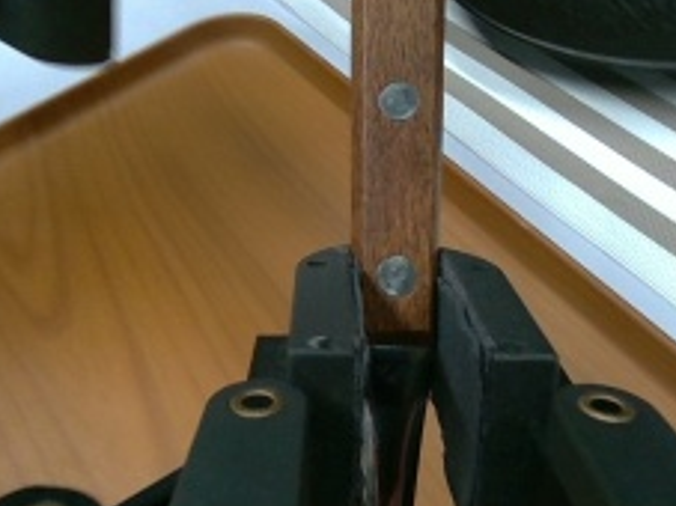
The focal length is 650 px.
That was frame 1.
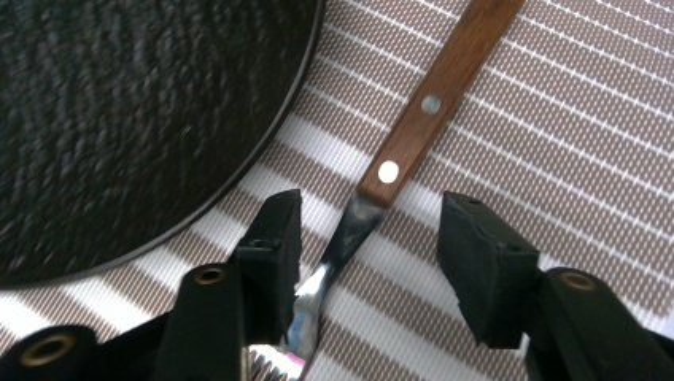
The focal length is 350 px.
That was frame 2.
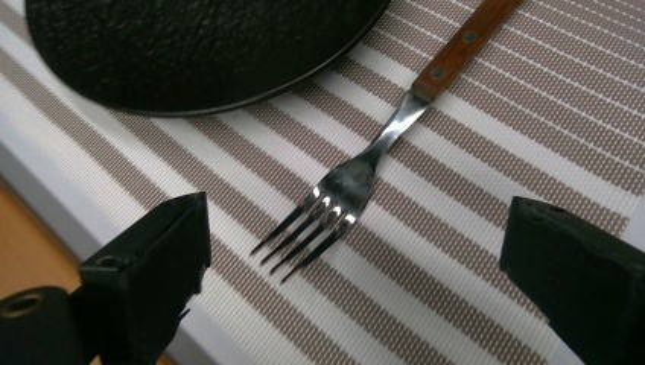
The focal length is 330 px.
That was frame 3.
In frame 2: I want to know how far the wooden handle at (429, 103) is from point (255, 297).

0.087 meters

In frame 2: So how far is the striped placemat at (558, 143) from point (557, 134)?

0.004 meters

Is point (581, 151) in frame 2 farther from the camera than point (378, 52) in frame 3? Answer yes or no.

No

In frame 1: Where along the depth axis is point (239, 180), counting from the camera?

0.254 meters

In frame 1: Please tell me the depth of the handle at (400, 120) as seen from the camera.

0.086 meters

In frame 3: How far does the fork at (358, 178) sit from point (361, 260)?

0.037 meters

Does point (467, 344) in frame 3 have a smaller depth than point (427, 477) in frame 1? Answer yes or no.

Yes

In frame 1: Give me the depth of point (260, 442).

0.061 meters

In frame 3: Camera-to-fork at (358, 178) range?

0.153 meters

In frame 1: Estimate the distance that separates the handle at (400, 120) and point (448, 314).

0.026 meters

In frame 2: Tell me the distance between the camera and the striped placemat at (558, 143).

0.123 meters

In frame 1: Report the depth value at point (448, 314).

0.086 meters

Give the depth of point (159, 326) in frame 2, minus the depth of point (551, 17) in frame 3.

-0.107 meters

